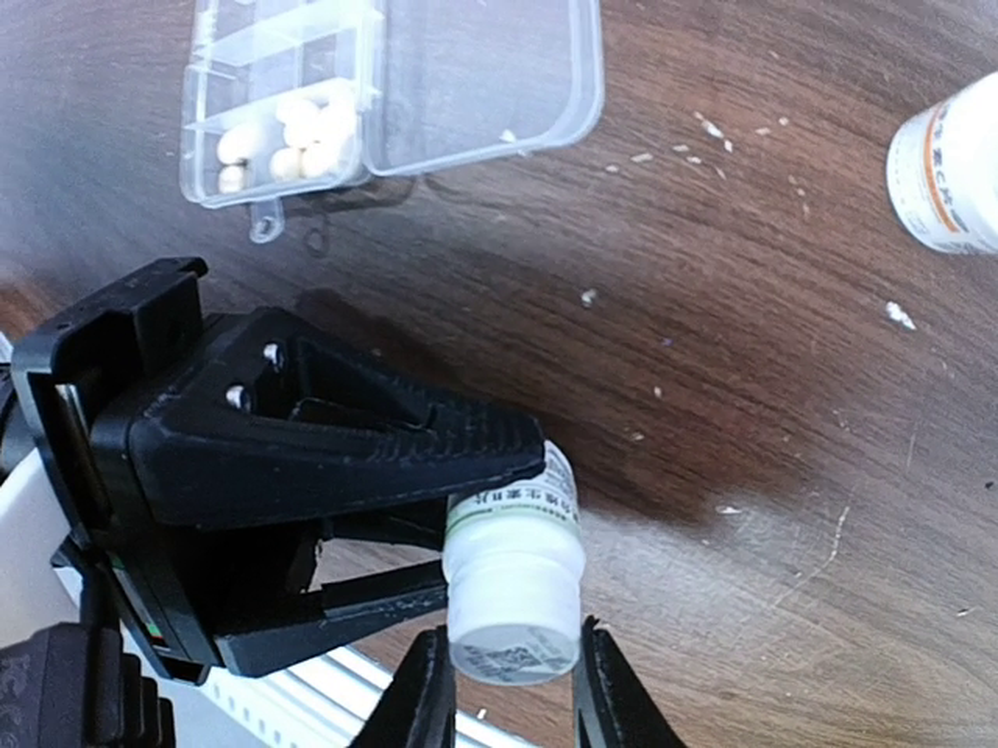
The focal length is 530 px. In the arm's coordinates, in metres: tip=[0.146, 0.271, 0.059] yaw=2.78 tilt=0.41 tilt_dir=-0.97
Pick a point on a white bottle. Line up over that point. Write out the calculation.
White bottle: at (515, 557)
Going straight down, the gripper lands at: (514, 653)
Error right in the image: about -0.001 m
Error up in the image: about 0.021 m
Image right, in the arm's axes = (cos(yaw), sin(yaw)) = (cos(2.78), sin(2.78)) = (-0.935, 0.354)
Image up, in the arm's axes = (-sin(yaw), cos(yaw)) = (-0.354, -0.935)
Move = error right * image right + error up * image up = -0.001 * (-0.935, 0.354) + 0.021 * (-0.354, -0.935) = (-0.006, -0.020) m
New position = tip + move = (0.146, 0.271) + (-0.006, -0.020) = (0.140, 0.251) m
Distance to move = sqrt((-0.006)^2 + (-0.020)^2) = 0.021 m
Lined up before the move (within 0.02 m)? 0.021 >= 0.02, so no
